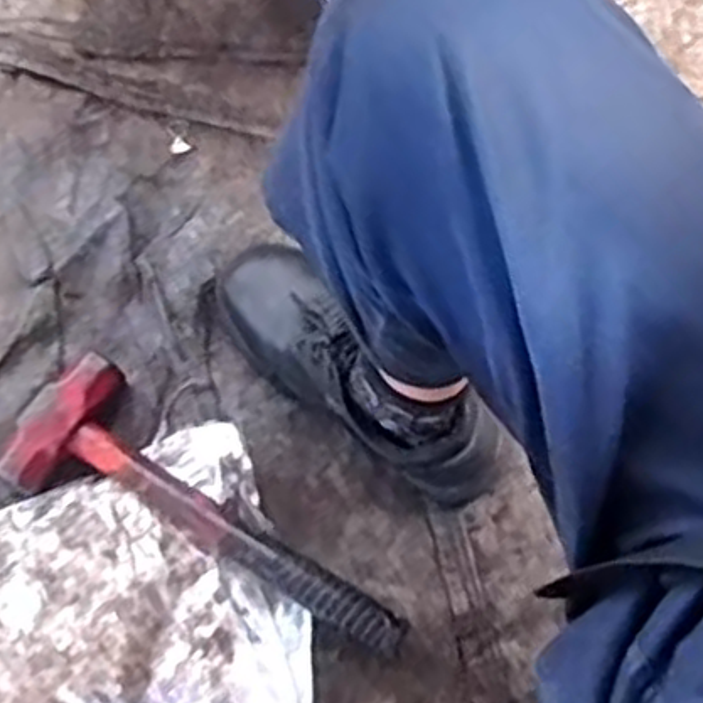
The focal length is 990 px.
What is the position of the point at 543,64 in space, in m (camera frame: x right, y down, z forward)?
(0.070, -0.104, 0.343)

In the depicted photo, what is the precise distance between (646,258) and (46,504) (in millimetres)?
547

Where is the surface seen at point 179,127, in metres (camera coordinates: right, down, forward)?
(-0.149, -0.198, 0.861)

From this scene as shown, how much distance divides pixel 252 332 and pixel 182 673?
0.24 meters

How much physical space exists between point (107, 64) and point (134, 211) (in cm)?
14.9

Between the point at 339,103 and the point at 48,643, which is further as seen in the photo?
the point at 48,643

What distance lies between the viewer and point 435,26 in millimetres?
343

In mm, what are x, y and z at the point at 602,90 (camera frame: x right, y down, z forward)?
(93, -96, 348)

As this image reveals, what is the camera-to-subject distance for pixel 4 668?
0.74 m

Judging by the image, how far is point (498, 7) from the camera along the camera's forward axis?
340mm

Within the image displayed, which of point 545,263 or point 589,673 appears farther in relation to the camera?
point 589,673

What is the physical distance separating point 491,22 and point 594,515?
0.20 m

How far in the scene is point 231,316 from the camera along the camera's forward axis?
2.606 feet

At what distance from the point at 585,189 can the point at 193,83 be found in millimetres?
596

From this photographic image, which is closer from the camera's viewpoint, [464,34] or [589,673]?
[464,34]

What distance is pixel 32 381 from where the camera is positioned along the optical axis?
2.670 ft

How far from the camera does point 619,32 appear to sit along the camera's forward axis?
36.4 centimetres

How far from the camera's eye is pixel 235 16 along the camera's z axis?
2.953 ft

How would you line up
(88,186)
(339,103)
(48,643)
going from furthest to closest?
(88,186)
(48,643)
(339,103)

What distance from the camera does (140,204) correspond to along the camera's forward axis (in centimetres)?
83.7

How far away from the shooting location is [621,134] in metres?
0.35

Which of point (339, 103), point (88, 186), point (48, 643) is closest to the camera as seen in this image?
point (339, 103)

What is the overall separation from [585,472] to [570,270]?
0.281 ft
